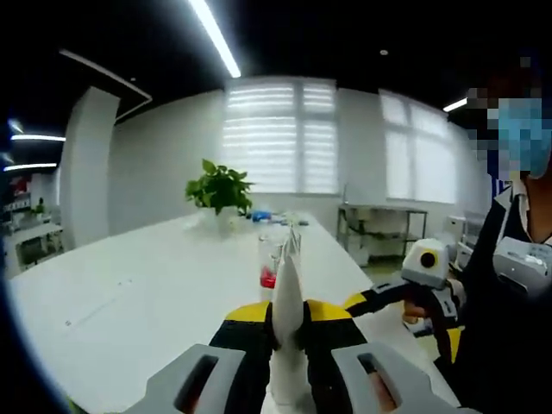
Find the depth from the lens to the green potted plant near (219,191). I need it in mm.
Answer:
835 millimetres.
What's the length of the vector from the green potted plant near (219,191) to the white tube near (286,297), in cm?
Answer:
82.9 centimetres.
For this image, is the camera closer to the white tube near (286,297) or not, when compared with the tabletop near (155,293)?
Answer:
Yes.
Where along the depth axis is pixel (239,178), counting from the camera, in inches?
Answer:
37.3 inches.
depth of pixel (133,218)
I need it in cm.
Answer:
234.0 centimetres.
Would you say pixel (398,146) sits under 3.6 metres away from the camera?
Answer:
Yes.
